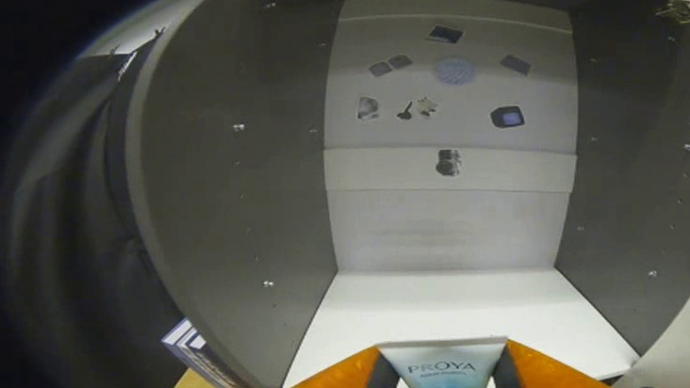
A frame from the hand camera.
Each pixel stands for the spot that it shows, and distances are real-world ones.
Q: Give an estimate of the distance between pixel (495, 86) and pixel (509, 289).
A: 35.0 cm
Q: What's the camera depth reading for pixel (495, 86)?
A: 38.7 cm
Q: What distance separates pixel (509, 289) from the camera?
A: 38.2 cm
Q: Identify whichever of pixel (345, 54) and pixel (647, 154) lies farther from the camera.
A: Pixel (345, 54)
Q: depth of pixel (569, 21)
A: 33.1 cm
